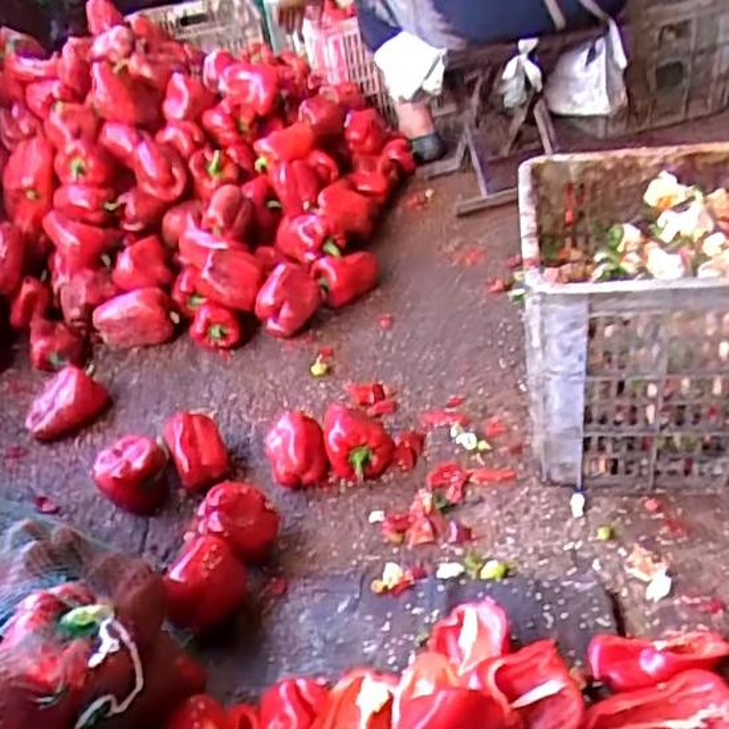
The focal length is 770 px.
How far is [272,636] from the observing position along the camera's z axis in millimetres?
808

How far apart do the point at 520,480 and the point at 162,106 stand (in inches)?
45.35

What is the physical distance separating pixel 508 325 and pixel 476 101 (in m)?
0.537

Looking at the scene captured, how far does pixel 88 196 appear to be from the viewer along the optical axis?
1513mm

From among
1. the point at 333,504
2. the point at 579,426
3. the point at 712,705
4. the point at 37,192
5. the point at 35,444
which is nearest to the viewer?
the point at 712,705

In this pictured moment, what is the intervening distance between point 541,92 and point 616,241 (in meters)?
0.601

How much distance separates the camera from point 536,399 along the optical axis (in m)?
0.906

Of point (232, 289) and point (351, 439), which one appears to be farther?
point (232, 289)

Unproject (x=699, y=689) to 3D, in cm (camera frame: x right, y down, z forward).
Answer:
(28.1, 27.3, 64.6)

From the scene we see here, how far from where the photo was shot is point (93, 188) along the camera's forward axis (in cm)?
151.9

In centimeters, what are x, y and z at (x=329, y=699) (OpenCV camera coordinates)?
(-3.2, 30.2, 69.3)

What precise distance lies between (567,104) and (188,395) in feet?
3.132

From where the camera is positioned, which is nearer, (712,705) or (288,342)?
(712,705)

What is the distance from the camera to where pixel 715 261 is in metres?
0.897

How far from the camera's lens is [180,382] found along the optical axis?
1.259 meters

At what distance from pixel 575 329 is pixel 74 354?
874 mm

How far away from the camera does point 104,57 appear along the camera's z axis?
1692mm

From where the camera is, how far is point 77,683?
55.0 centimetres

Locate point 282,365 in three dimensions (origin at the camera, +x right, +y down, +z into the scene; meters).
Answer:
(-0.134, 0.001, 1.269)

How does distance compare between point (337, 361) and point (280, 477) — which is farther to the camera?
point (337, 361)

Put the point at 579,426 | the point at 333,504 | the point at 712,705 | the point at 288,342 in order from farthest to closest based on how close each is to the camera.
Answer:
the point at 288,342 → the point at 333,504 → the point at 579,426 → the point at 712,705

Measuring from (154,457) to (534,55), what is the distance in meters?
1.007

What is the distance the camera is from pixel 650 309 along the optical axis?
2.520ft
